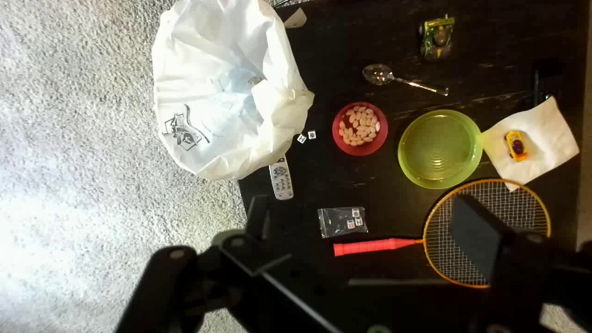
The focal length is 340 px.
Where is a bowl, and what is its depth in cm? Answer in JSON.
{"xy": [363, 150], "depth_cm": 80.2}
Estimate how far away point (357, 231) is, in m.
0.870
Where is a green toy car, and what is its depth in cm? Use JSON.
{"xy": [437, 40], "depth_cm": 70.5}
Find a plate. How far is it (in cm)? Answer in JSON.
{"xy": [439, 149], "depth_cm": 78.6}
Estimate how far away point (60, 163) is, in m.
1.435
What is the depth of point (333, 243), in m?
0.895
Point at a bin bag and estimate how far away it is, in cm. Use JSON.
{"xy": [208, 46], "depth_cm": 51.7}
